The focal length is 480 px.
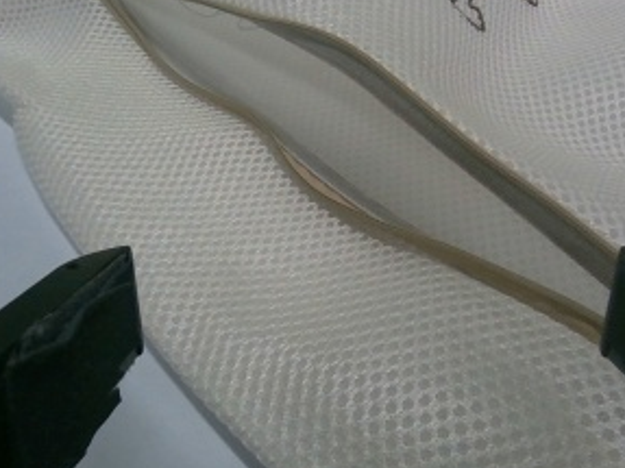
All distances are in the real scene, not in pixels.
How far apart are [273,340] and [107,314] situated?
2.52 inches

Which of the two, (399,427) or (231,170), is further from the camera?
(231,170)

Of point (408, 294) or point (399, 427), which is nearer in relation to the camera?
point (399, 427)

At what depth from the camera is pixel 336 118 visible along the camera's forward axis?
0.185m

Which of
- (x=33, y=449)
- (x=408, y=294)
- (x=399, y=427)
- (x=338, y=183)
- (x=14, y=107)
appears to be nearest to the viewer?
(x=33, y=449)

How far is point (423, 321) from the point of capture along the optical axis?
0.137 metres

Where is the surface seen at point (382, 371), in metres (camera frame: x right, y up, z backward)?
(0.019, -0.037, -0.128)

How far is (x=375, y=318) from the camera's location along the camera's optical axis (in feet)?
0.458

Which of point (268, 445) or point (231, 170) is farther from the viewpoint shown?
point (231, 170)

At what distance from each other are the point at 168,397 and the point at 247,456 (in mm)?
30

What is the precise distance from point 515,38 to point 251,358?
0.184 m

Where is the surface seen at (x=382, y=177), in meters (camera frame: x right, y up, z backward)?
(0.025, 0.020, -0.166)

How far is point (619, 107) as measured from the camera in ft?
0.605

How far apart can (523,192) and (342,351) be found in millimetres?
67

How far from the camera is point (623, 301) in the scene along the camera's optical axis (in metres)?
0.080

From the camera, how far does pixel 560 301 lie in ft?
0.416

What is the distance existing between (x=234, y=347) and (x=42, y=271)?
0.082 metres

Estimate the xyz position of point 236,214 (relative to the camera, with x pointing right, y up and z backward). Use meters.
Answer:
(-0.027, 0.007, -0.167)

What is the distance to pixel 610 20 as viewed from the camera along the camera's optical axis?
21.4cm

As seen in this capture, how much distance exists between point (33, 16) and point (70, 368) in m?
0.238

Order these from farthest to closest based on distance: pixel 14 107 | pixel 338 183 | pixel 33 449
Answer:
pixel 14 107
pixel 338 183
pixel 33 449

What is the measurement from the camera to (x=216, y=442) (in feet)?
0.440

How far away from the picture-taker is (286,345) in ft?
0.446
